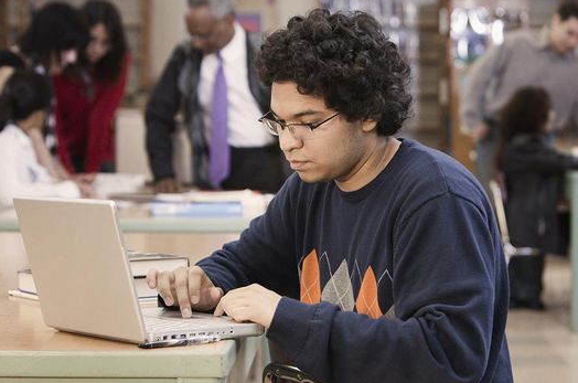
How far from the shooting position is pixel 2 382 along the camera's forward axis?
64.9 inches

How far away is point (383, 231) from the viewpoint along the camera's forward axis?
1786 millimetres

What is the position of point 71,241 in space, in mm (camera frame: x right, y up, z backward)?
(-308, -70, -1647)

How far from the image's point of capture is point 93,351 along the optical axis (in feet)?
5.39

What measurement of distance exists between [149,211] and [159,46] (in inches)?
262

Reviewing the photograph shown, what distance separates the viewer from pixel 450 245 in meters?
1.65

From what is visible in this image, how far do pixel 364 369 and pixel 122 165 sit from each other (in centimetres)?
482

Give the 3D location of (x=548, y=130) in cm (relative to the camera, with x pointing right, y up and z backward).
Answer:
(134, 31, -593)

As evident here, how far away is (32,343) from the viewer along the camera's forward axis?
1.72 meters

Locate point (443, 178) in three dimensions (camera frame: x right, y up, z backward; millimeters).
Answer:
(233, 20, -1731)

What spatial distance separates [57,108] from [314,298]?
3703 millimetres

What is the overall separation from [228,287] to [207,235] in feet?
3.47

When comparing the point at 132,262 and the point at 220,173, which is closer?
the point at 132,262

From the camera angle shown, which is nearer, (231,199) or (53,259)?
(53,259)

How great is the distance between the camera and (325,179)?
1850 mm

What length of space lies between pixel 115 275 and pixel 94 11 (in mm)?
4024

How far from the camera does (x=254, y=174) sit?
4588 millimetres

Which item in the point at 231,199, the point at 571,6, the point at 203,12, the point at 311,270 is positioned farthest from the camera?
the point at 571,6

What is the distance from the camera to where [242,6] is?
10091 mm

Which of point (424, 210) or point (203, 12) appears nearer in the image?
point (424, 210)

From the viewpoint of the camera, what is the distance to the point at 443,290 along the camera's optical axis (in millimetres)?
1628

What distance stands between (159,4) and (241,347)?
8540 mm

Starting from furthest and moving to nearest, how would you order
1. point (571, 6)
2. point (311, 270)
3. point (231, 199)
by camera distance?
point (571, 6) > point (231, 199) > point (311, 270)
